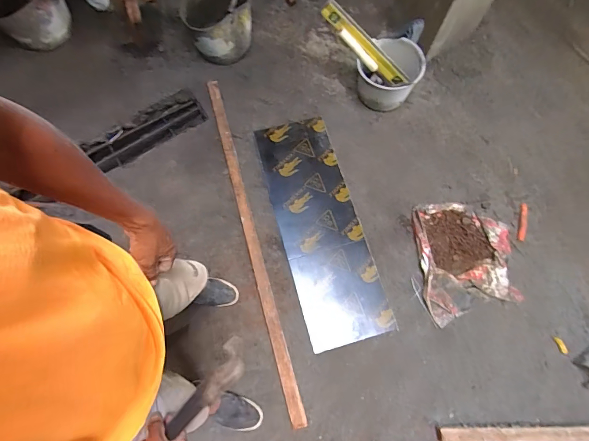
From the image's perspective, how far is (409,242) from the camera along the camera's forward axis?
1397 millimetres

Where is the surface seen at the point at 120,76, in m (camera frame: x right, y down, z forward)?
(-0.801, -0.663, 1.632)

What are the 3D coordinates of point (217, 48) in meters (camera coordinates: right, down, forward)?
(-0.336, -0.755, 1.554)

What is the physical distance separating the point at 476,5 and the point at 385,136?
637mm

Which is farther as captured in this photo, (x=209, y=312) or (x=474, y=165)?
(x=474, y=165)

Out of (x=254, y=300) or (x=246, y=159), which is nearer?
(x=254, y=300)

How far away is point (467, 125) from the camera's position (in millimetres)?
1601

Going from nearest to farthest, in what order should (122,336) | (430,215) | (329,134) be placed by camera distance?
(122,336) → (430,215) → (329,134)

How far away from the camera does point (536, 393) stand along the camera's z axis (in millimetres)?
1237

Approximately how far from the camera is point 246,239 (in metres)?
1.343

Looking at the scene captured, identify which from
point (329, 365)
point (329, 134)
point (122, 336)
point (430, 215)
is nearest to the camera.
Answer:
point (122, 336)

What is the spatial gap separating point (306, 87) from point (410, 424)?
1.422m

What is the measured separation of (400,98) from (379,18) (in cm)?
66.1

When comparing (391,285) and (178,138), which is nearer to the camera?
(391,285)

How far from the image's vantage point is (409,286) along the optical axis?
4.386 feet

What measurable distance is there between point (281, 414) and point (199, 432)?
275 millimetres

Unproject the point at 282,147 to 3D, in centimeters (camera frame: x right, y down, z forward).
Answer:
(-5.3, -32.2, 155.3)

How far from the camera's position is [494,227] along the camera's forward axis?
137.9cm

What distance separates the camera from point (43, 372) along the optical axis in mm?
248

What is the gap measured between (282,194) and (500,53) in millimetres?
1259

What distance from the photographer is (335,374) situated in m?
1.258

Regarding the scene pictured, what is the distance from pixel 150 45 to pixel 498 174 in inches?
65.93

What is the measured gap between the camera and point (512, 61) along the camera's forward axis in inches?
66.36
